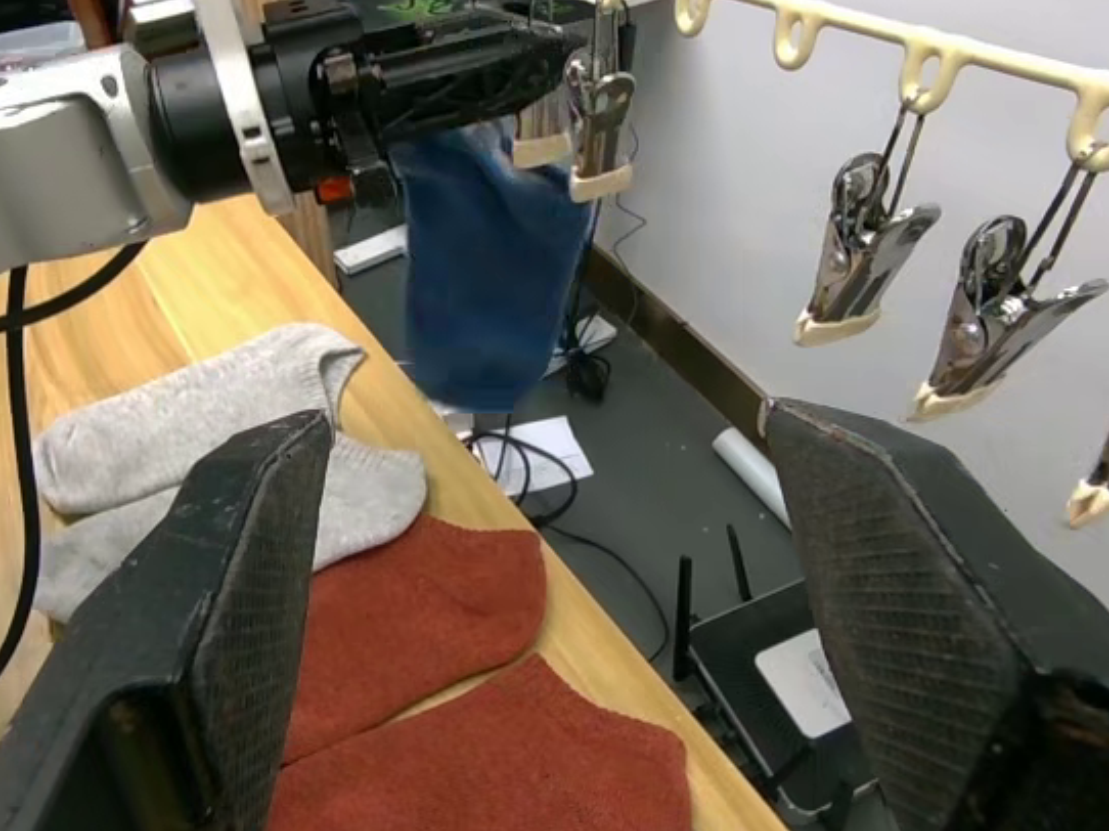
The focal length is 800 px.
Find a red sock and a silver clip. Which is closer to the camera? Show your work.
Red sock: at (436, 604), depth ≈ 34.8 cm
Silver clip: at (997, 322), depth ≈ 15.9 cm
Depths: 15.9 < 34.8
Answer: silver clip
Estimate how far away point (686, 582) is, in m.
0.89
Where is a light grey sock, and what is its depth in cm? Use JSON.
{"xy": [134, 445], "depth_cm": 40.7}
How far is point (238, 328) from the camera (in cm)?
49.3
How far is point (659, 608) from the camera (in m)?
1.08
